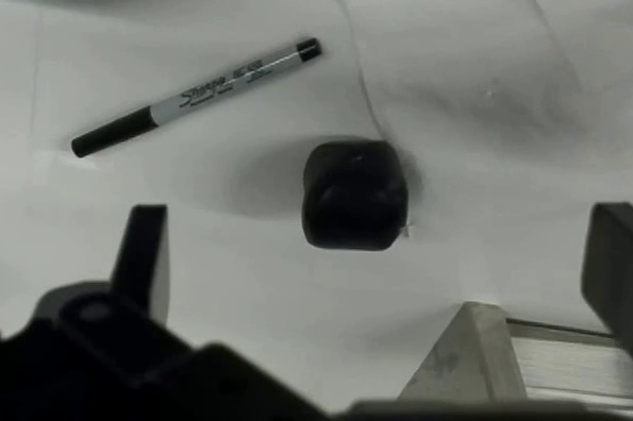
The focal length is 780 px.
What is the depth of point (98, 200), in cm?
43.9
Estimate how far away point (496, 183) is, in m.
0.424
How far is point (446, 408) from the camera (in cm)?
9.7
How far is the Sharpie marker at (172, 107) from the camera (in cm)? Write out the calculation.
Physical size ≈ 14.0 cm
Endpoints: (71, 150), (321, 45)
Apparent size = √((321 − 71)² + (150 − 45)²) = 271 px
Depth = focal length × physical size / apparent size = 780 × 14.0 / 271 = 40.3 cm
